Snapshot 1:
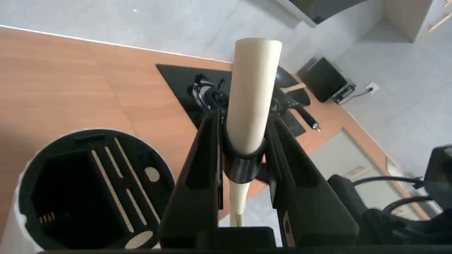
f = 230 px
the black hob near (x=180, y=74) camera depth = 80.3 cm
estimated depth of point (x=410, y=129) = 150.1 cm
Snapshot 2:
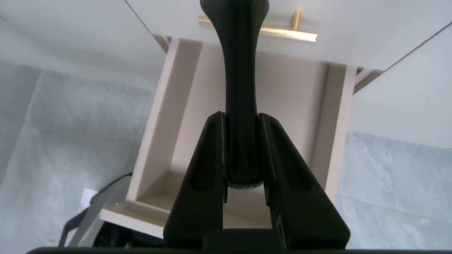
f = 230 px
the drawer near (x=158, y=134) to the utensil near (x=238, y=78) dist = 35.9 cm
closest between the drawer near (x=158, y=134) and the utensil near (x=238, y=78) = the utensil
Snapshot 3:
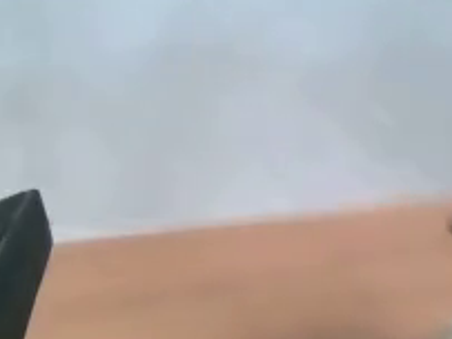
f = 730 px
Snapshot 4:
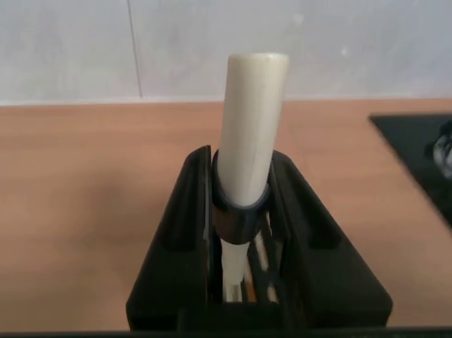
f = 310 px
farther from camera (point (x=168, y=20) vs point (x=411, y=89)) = point (x=411, y=89)
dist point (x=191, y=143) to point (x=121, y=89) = 20.4 cm
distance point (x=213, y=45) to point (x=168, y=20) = 9.2 cm
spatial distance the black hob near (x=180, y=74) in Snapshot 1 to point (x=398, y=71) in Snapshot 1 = 148.2 cm
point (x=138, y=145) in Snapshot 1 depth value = 26.4 cm
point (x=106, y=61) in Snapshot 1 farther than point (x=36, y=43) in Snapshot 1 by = 11.9 cm
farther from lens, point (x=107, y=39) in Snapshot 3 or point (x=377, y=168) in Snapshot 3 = point (x=377, y=168) in Snapshot 3
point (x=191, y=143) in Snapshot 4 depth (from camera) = 60.0 cm
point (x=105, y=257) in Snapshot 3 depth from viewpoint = 85.6 cm
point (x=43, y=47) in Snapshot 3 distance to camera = 76.5 cm
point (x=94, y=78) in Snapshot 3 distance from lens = 80.1 cm
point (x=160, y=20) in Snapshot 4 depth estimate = 53.8 cm
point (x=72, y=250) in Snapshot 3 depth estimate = 86.0 cm
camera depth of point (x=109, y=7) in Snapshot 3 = 76.8 cm
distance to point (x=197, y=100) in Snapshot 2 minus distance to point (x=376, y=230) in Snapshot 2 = -27.9 cm
